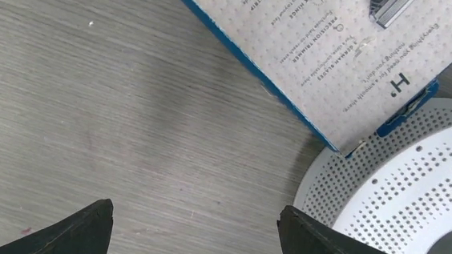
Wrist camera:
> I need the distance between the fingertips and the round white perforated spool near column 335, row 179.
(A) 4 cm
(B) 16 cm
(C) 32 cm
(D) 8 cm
(B)
